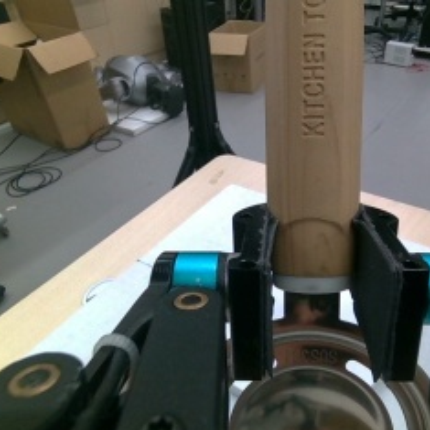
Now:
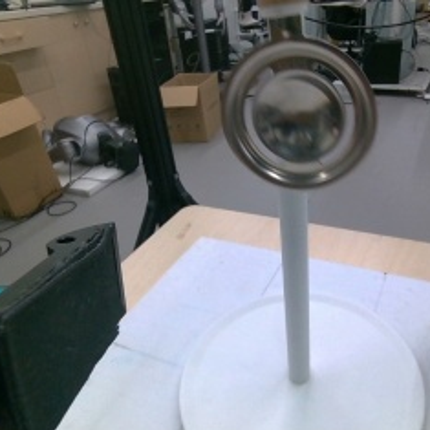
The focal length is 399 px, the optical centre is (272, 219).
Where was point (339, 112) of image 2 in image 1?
moved
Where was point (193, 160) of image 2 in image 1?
[235, 110]
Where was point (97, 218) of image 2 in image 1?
[140, 158]
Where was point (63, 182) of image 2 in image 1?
[111, 119]
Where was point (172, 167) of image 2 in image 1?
[214, 115]
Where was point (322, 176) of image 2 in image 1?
moved
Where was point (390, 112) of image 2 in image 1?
out of view
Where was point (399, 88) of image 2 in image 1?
out of view
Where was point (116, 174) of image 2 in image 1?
[160, 117]
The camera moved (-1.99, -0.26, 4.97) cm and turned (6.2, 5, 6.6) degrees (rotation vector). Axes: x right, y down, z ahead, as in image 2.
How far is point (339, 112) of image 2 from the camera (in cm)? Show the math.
In image 1: it moved, so can't triangulate
Depth by eye ≈ 19.5 cm
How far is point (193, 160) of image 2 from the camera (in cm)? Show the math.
In image 1: (235, 110)
Lens distortion: small
Corrected for the turn = (235, 110) rotated by (-6.2, -5, -6.6) degrees = (191, 161)
Shift in x = 191 - 193 = -2 px, too small to triangulate
Depth by eye ≈ 234.8 cm
